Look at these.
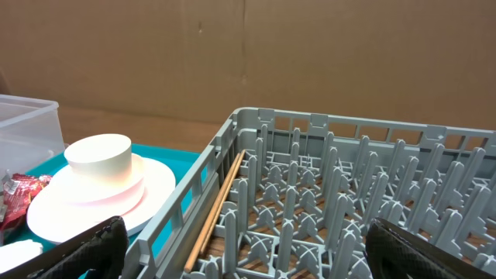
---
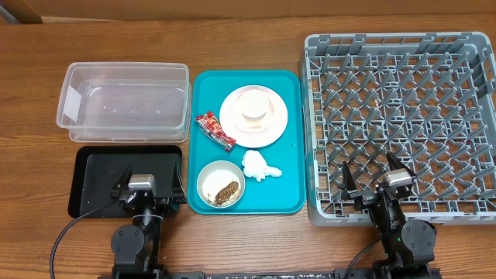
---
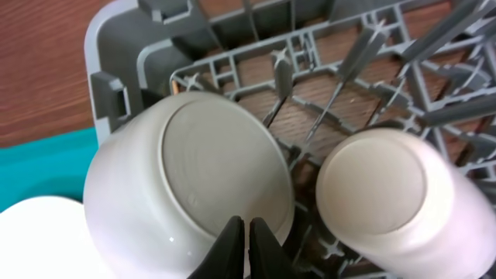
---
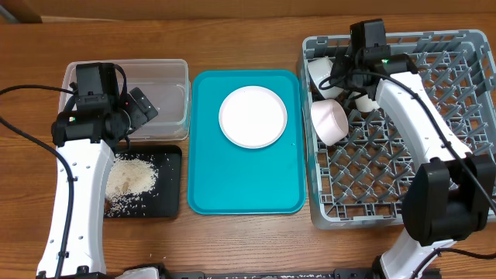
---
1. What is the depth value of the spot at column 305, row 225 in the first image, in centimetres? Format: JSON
{"answer_cm": 31.2}
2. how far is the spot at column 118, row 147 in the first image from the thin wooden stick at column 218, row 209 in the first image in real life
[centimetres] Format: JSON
{"answer_cm": 15.4}
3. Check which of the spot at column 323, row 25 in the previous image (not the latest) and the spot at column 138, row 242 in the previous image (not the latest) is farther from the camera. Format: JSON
{"answer": "spot at column 323, row 25 in the previous image (not the latest)"}
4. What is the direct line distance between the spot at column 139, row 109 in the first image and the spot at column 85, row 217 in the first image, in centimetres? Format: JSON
{"answer_cm": 43.4}
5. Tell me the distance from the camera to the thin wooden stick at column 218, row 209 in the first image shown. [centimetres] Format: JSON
{"answer_cm": 31.9}
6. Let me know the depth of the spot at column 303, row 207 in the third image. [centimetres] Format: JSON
{"answer_cm": 20.7}
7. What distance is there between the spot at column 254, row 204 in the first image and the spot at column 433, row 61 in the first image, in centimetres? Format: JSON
{"answer_cm": 45.4}
